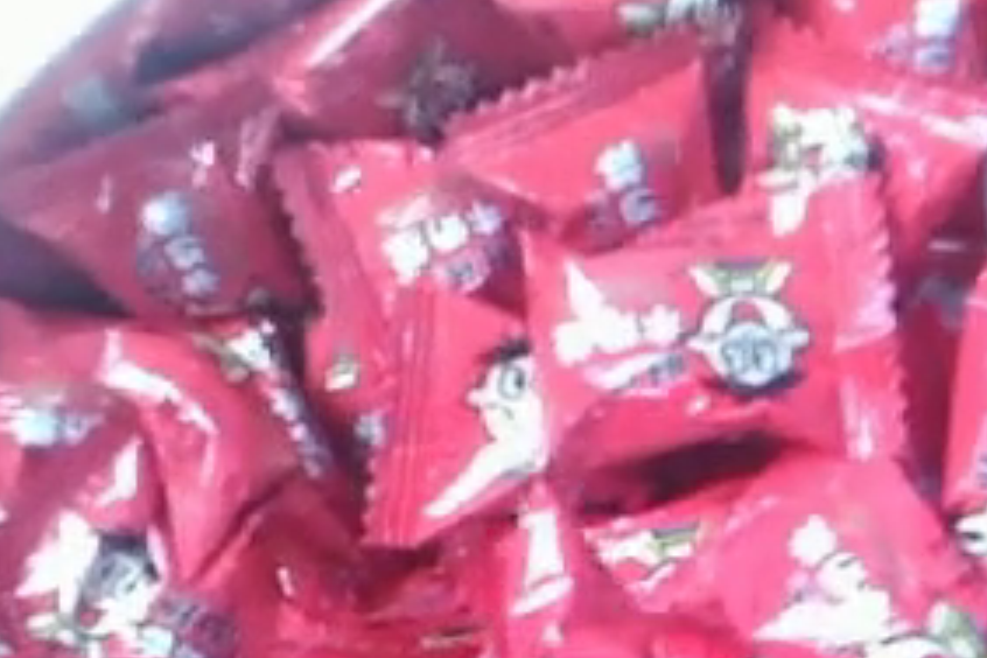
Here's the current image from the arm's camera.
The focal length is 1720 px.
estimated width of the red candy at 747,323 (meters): 0.025
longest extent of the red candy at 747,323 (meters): 0.038
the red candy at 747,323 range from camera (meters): 0.182
